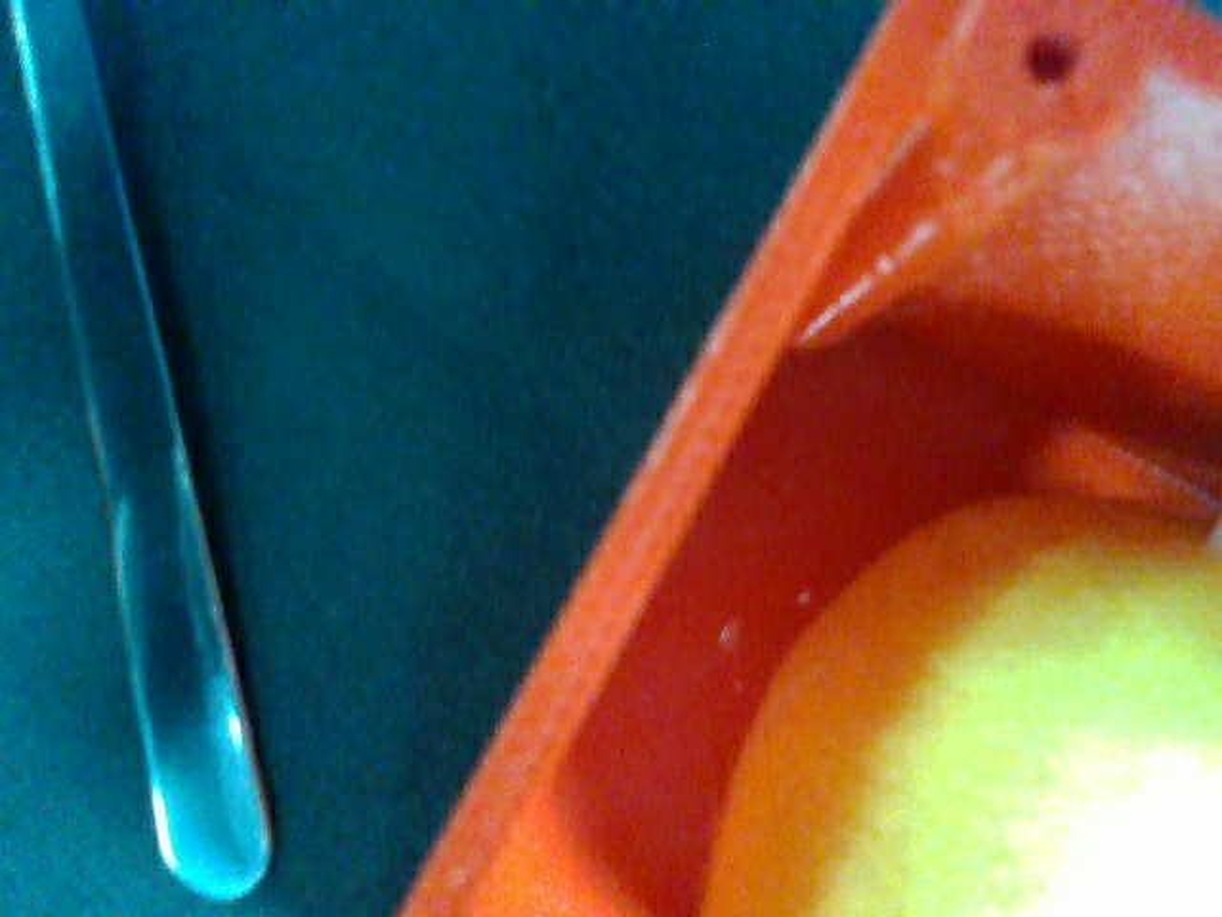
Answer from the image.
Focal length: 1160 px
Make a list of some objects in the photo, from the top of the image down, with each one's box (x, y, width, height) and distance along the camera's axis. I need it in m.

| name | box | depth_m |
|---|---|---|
| metal utensil handle | [11, 0, 260, 900] | 0.137 |
| yellow round fruit | [703, 499, 519, 418] | 0.085 |

